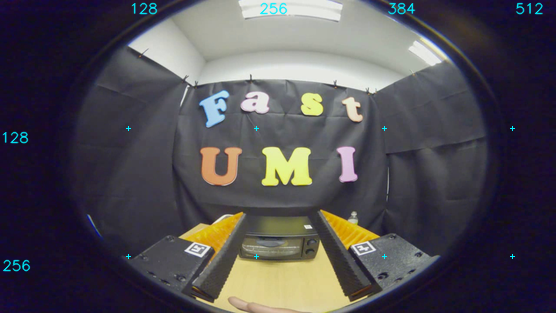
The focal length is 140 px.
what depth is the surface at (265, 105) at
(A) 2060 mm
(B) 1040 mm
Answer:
(B) 1040 mm
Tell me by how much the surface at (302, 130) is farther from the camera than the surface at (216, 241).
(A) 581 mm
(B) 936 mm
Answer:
(B) 936 mm
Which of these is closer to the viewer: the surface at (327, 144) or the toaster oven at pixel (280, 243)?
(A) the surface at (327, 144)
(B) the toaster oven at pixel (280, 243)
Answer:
(B) the toaster oven at pixel (280, 243)
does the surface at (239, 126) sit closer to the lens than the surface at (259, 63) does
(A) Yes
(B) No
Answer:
(A) Yes
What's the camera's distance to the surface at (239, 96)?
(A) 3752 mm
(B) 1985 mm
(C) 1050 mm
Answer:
(C) 1050 mm
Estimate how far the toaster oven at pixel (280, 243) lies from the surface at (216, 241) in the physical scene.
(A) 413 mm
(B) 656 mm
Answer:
(A) 413 mm
